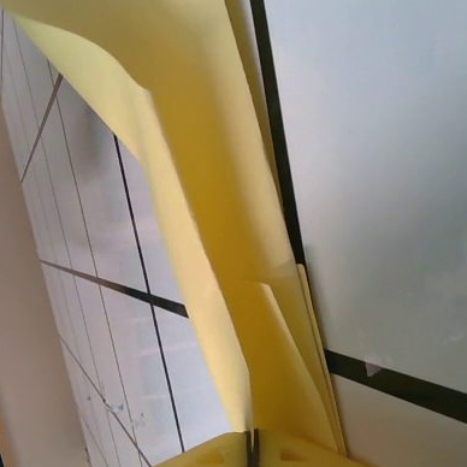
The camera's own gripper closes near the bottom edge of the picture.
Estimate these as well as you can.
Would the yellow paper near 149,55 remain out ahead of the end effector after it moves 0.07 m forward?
No.

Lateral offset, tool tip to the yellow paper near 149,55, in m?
Maybe 0.020 m left.

